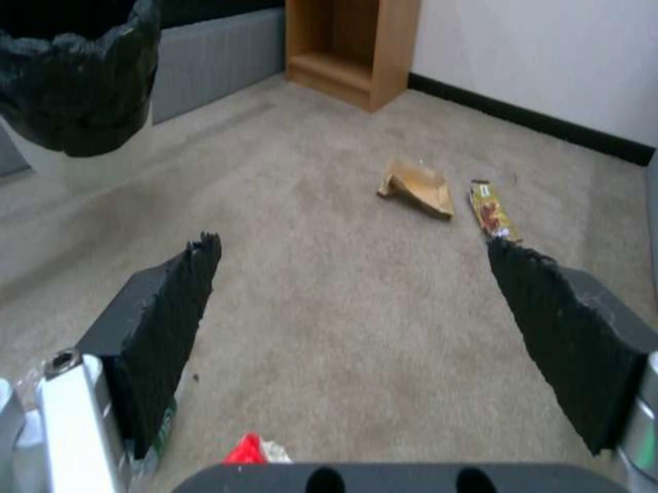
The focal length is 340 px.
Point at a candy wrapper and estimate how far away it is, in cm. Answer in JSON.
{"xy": [491, 208], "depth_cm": 80.5}
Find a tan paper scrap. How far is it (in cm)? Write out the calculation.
Position in the image: (419, 187)
Edges: (385, 174), (451, 200)
Size in pixels = √((451 − 385)² + (200 − 174)²) = 71 px
Physical size ≈ 16.0 cm
Depth = focal length × physical size / size in pixels = 340 × 16.0 / 71 = 76.6 cm
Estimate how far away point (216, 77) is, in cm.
113.4
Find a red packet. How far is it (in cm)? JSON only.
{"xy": [257, 450], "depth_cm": 38.7}
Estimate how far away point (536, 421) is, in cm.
48.2
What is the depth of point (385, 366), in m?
0.52
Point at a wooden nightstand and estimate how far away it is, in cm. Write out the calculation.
Position in the image: (349, 51)
Edges: (284, 55), (412, 55)
Size in pixels = 412 − 284 = 128 px
Physical size ≈ 50.8 cm
Depth = focal length × physical size / size in pixels = 340 × 50.8 / 128 = 134.9 cm
